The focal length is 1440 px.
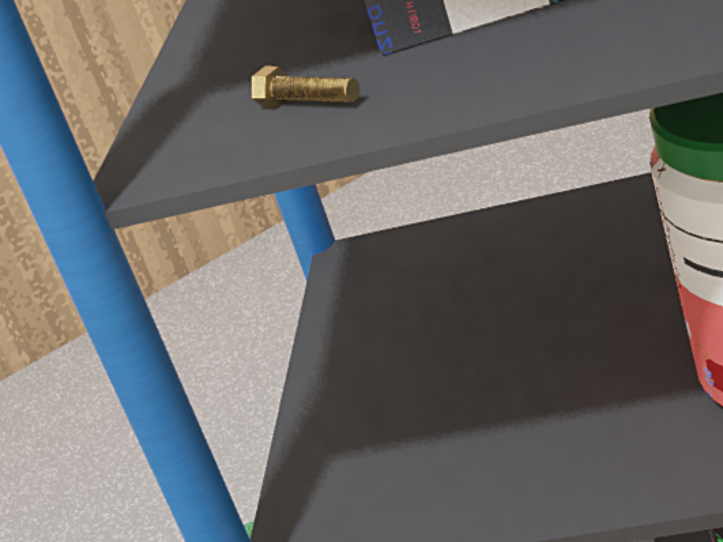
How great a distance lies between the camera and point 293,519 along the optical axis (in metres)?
0.56

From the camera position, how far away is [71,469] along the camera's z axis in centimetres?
268.1

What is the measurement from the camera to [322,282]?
2.333 feet

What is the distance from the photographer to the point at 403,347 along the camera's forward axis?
0.64 m

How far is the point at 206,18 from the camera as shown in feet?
1.93

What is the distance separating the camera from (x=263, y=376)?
9.040ft

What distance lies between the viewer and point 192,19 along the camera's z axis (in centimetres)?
59.3

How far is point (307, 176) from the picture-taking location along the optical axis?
1.452 feet
